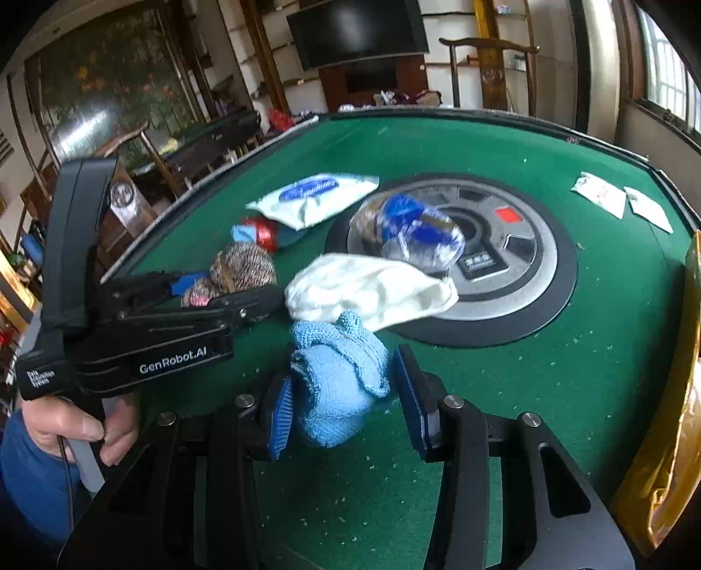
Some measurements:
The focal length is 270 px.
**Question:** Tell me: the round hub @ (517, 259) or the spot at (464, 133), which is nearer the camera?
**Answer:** The closer one is the round hub @ (517, 259).

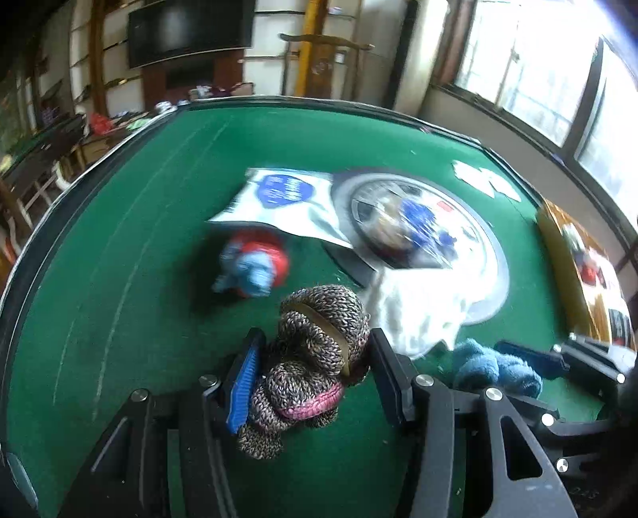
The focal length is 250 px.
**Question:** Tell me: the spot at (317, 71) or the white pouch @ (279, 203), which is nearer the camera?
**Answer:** The closer one is the white pouch @ (279, 203).

